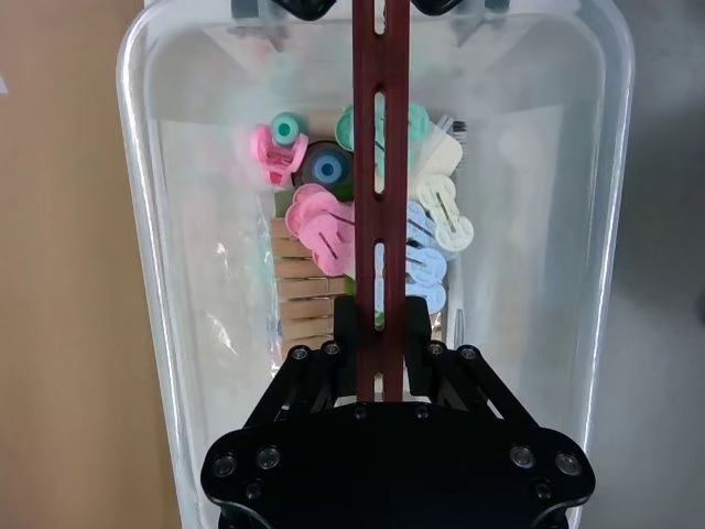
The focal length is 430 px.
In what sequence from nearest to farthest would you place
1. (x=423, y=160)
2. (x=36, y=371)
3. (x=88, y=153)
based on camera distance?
(x=423, y=160)
(x=88, y=153)
(x=36, y=371)

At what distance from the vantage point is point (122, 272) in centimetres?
39.5

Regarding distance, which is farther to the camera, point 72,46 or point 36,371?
point 36,371

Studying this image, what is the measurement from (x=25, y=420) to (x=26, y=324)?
0.359 feet

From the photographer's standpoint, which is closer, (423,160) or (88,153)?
(423,160)

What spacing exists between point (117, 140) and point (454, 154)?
0.276 meters

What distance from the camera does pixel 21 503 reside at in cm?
47.0

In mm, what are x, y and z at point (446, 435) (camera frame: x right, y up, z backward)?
(26, -45, -115)

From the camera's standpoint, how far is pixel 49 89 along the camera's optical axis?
0.350m

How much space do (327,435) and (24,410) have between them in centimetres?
47.1

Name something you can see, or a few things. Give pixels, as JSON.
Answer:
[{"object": "slotted handle", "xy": [380, 166]}, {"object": "basket", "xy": [141, 220]}]

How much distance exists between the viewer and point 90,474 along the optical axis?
1.496ft

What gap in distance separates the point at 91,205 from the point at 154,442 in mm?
246

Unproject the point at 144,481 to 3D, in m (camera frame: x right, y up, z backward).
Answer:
(-0.218, -0.229, -0.455)

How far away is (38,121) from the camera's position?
358 millimetres

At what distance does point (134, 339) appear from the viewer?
1.361 ft

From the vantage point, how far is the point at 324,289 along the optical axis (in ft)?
1.041

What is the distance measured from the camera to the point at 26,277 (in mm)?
399
